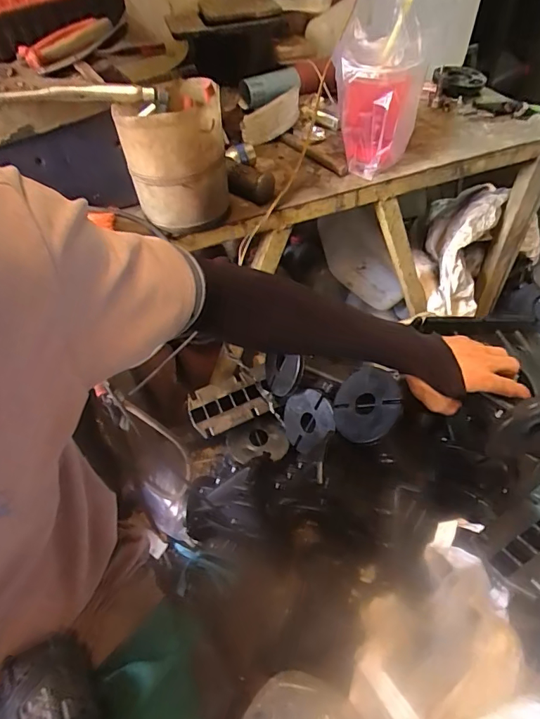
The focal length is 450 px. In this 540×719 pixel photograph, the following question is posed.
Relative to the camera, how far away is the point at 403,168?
0.717m

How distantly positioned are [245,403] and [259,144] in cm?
46.7

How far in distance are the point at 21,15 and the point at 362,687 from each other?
102.7 centimetres

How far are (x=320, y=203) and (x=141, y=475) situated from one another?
58.3 cm

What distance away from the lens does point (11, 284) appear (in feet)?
0.706

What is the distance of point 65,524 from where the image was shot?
1.252ft

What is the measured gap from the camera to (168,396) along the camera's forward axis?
0.926m

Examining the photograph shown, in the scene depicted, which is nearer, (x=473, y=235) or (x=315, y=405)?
(x=315, y=405)

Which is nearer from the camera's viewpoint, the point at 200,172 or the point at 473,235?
the point at 200,172

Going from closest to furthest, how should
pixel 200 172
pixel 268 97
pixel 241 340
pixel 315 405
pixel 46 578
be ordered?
1. pixel 46 578
2. pixel 241 340
3. pixel 200 172
4. pixel 315 405
5. pixel 268 97

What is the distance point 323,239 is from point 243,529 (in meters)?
0.599

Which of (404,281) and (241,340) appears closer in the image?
(241,340)

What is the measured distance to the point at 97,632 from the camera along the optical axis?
15.66 inches

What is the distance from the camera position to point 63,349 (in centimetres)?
26.5

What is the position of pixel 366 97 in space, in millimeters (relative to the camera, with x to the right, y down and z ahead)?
(143, -387, 667)

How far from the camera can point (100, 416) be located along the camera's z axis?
2.851 feet

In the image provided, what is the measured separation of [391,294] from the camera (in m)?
0.963

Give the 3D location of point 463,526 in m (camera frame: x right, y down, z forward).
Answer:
(0.276, 0.239, 0.643)

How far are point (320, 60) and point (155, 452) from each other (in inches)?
32.82

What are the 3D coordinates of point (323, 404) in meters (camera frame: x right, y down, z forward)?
(0.089, 0.074, 0.749)

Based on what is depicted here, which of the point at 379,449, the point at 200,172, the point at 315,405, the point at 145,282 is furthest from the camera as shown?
the point at 315,405

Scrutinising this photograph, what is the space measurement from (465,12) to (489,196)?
1.242ft

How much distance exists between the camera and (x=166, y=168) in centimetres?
54.6
